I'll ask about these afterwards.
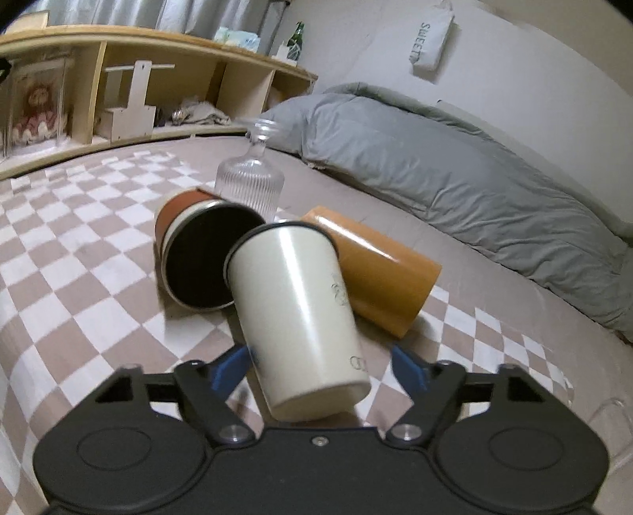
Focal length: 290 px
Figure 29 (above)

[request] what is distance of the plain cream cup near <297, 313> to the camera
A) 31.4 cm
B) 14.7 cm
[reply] B
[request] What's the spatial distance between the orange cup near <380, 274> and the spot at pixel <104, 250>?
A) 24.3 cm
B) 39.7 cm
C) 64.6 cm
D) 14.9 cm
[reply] A
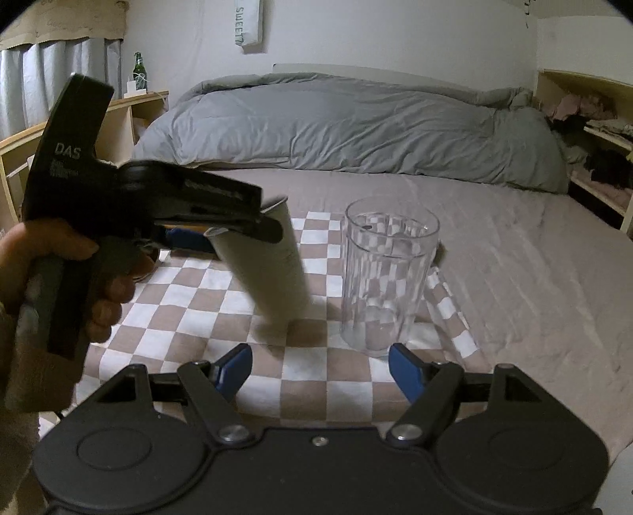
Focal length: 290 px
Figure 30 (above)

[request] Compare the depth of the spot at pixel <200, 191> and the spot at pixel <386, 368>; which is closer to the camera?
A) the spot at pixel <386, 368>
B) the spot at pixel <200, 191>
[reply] B
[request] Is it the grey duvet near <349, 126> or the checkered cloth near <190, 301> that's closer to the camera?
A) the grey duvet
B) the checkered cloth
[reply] B
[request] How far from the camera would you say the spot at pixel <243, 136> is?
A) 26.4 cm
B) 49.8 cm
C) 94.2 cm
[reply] C
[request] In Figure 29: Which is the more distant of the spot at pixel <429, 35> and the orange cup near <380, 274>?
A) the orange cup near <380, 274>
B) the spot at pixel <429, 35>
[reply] B
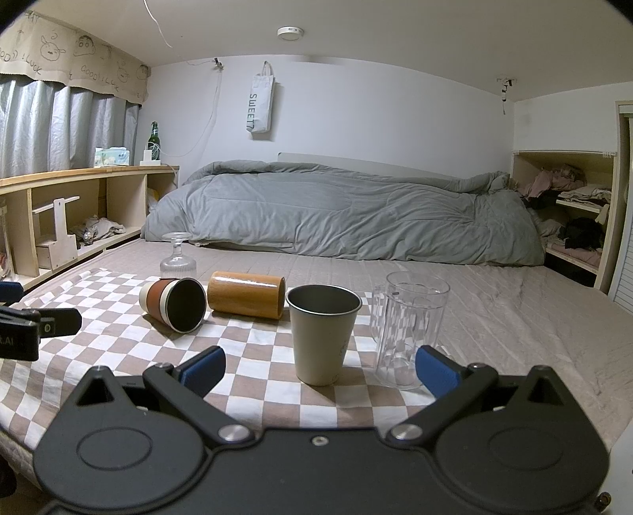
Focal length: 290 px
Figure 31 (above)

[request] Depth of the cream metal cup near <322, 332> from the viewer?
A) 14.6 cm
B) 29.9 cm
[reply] B
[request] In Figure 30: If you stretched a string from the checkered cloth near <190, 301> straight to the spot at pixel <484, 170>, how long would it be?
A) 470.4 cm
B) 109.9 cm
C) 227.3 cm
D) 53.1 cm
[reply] B
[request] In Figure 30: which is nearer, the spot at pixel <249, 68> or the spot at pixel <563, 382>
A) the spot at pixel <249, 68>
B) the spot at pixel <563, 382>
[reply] B
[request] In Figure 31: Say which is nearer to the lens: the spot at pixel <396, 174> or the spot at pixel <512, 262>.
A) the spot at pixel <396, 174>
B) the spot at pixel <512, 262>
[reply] B
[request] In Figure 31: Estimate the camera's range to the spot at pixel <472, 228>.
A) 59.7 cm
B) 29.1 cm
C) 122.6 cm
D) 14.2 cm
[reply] C
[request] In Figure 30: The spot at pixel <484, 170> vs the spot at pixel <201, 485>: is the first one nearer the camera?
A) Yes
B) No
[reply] B
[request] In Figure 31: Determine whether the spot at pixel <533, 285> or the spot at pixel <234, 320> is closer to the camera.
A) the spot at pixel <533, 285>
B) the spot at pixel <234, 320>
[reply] B
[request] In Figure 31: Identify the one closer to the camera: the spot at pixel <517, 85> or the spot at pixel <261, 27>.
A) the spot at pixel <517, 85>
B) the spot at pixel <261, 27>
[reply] B
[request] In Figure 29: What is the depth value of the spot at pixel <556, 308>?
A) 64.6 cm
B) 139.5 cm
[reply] A
